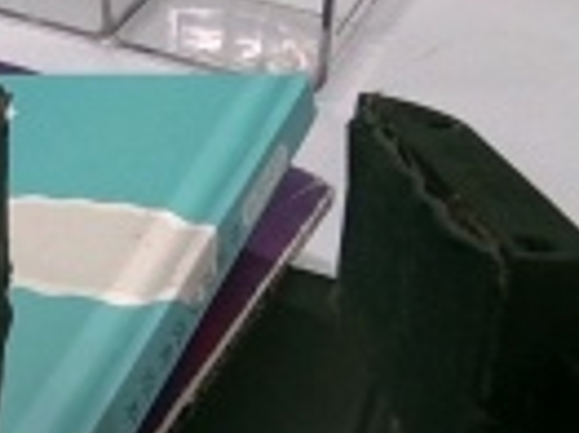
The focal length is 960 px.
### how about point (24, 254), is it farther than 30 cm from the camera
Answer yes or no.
No

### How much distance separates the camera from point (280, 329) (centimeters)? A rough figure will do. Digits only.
20

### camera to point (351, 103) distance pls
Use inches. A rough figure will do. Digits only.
12

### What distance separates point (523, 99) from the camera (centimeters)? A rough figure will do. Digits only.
32

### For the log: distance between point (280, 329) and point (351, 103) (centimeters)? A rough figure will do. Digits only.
13

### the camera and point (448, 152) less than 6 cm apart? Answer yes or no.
No

